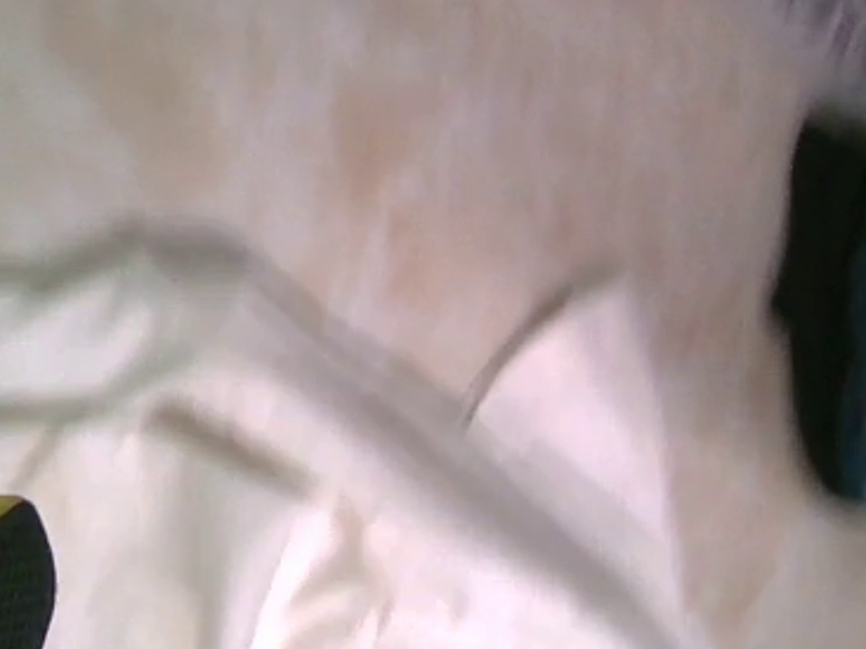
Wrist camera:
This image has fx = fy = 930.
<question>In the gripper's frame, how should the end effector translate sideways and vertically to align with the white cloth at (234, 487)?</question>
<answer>9.1 cm to the left, 14.7 cm down</answer>
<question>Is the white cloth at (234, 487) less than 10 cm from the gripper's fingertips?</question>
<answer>No</answer>
